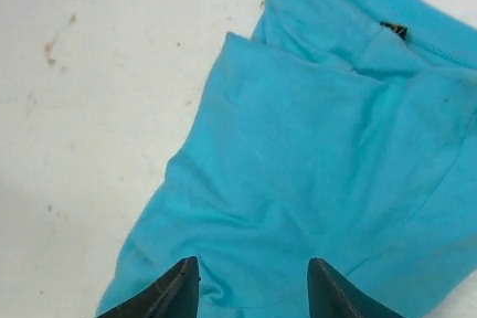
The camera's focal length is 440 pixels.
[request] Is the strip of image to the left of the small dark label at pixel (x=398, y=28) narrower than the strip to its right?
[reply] no
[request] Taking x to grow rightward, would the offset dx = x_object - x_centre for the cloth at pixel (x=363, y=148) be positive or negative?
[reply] positive
